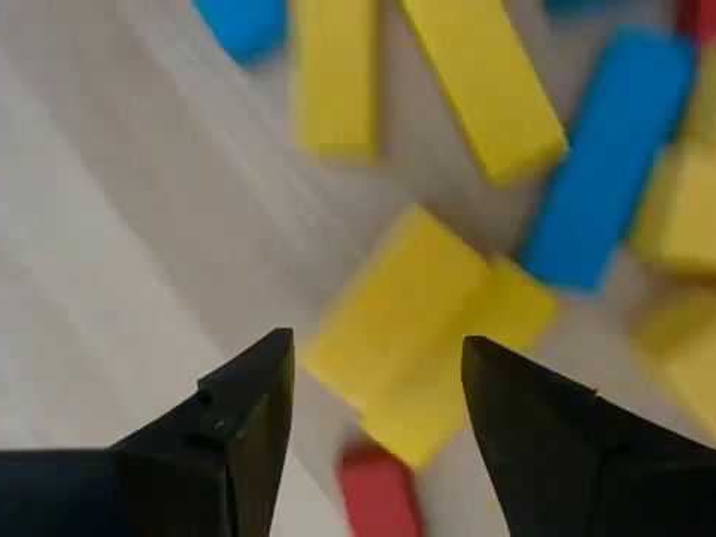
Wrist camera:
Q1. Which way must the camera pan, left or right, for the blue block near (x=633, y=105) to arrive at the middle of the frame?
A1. right

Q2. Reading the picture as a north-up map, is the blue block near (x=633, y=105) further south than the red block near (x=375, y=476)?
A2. no

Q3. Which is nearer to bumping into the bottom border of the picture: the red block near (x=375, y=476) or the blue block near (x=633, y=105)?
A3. the red block

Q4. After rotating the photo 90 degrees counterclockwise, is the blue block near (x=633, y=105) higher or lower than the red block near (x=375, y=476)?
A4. higher

